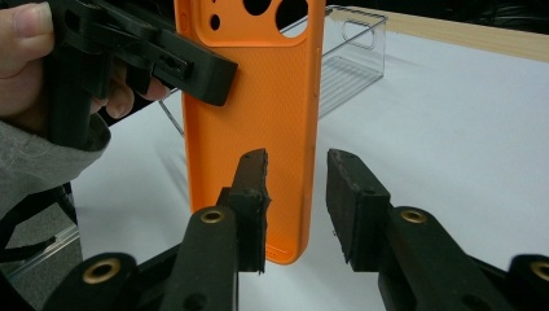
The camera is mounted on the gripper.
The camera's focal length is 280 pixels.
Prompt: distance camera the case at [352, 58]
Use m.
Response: 0.402

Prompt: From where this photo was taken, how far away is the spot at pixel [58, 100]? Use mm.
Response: 200

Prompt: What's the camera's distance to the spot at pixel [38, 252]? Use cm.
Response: 129.3

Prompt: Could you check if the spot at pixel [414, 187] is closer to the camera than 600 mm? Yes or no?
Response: yes

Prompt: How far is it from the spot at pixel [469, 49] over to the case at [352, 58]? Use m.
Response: 0.143

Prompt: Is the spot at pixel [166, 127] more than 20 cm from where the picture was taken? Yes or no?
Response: yes

